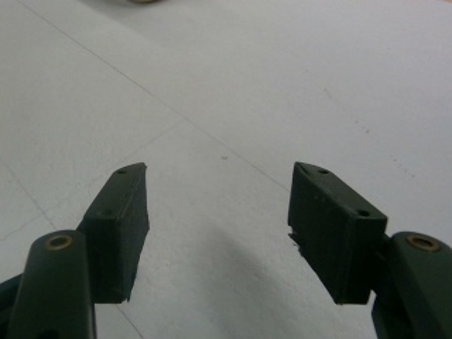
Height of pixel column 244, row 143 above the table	0.0 cm
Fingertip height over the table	3.5 cm
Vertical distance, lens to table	12.7 cm
